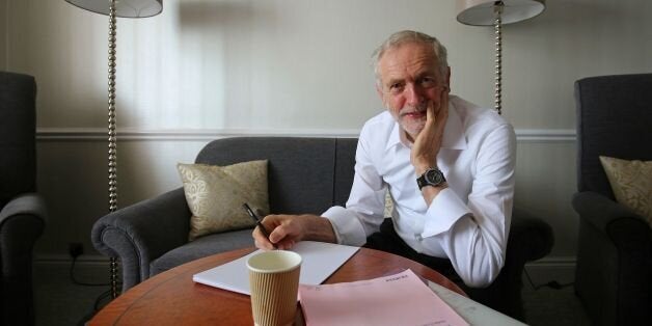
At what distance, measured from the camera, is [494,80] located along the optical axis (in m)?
2.13

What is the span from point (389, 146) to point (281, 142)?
819mm

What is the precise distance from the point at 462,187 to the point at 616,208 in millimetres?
708

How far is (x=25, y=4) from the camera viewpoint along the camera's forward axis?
214cm

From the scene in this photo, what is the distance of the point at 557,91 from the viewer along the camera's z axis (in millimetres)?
2137

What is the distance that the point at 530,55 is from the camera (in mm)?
2129

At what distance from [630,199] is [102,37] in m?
2.70

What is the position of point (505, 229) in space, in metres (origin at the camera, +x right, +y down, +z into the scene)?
(0.42, 0.16, 0.90)

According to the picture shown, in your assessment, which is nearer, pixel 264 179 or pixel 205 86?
pixel 264 179

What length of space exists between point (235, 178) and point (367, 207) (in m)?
0.77

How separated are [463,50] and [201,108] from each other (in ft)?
4.88

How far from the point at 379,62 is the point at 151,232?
967 mm

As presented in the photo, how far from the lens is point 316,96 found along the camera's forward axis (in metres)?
2.16

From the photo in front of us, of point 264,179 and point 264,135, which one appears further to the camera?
point 264,135

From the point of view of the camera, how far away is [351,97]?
2.15 meters

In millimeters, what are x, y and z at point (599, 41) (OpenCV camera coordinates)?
(1501, -669, 2121)

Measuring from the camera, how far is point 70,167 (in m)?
2.23

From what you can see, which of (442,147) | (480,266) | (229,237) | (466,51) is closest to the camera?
(480,266)

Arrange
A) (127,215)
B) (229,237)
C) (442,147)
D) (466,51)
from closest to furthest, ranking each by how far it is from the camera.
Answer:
(442,147) → (127,215) → (229,237) → (466,51)

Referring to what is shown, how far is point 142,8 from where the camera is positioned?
1.88 metres

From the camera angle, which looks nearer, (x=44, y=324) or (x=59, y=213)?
(x=44, y=324)

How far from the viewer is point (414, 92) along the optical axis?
42.0 inches

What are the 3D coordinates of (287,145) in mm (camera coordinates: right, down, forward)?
(-193, -85, 1917)
